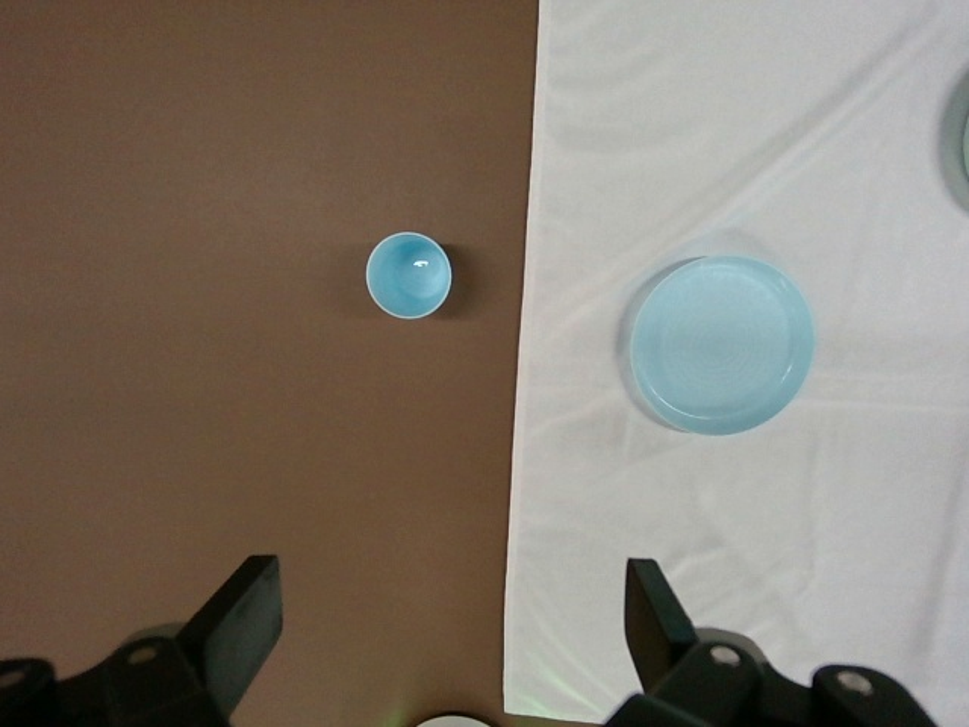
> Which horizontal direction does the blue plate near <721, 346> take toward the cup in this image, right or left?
Left
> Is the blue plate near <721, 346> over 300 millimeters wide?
No
